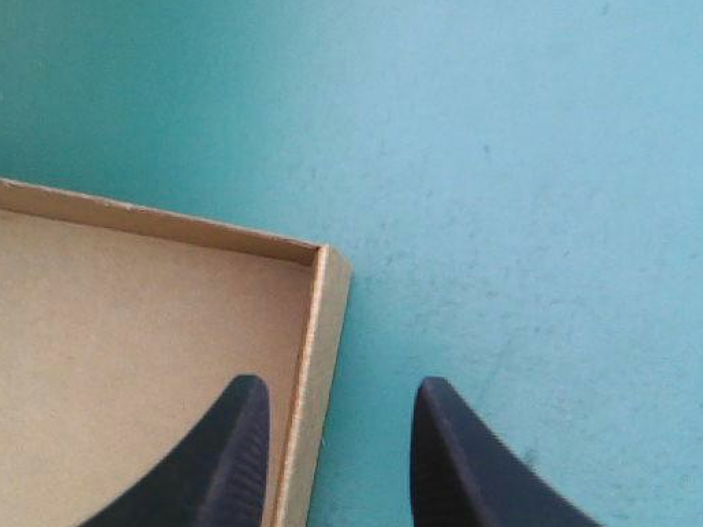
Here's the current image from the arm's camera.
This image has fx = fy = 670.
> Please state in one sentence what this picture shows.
The picture shows the dark fingers of a gripper positioned over the edge of a shallow brown, cardboard-like box on a blue-green surface.
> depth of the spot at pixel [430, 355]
32.0 centimetres
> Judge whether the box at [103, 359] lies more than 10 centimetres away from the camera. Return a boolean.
true
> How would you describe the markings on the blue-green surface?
Faint, darker smudges and specks
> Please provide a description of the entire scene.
A shallow, open brown container resembling a cardboard box or lid lies at the left, with one of its corners in view. It rests on a blue-green surface that has a mottled, worn appearance. Two dark gripper fingers extend into view from the bottom, one on either side of the container's raised edge.
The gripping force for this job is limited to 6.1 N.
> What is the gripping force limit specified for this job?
The gripping force limit is 6.1 N.
